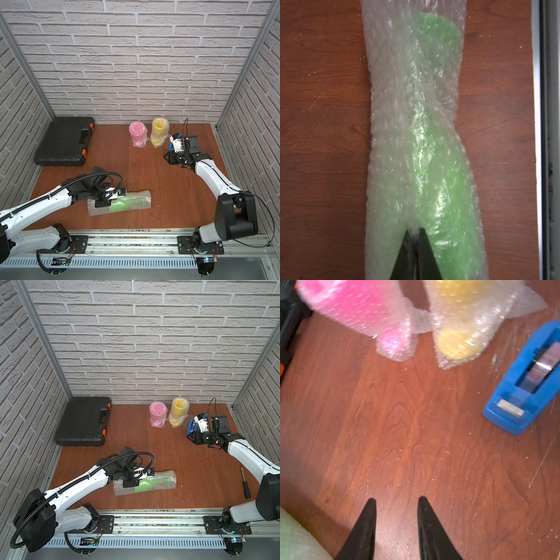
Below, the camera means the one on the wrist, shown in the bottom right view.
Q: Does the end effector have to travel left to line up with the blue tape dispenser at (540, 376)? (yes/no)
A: no
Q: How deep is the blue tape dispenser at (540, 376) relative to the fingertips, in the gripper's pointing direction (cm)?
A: 11.1 cm
